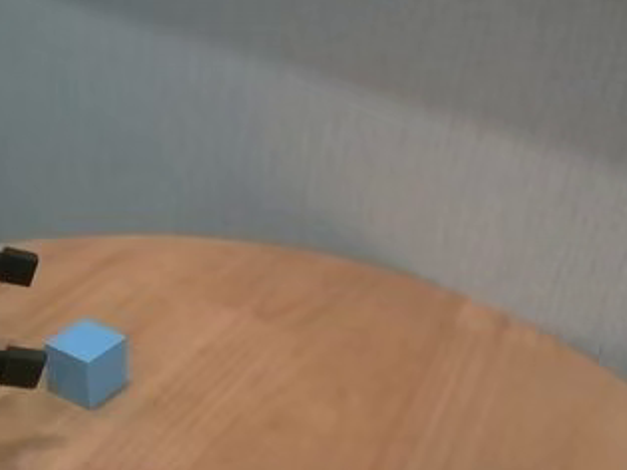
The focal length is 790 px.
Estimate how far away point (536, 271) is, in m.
0.509
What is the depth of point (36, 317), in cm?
47.7
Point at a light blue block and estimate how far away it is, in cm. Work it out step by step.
Location: (88, 357)
Opposite edges: (87, 321), (87, 407)
Size in the image = 407 − 321 = 86 px
Actual size ≈ 4.6 cm
Depth = focal length × actual size / size in the image = 790 × 4.6 / 86 = 42.3 cm
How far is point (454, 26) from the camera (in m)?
0.485
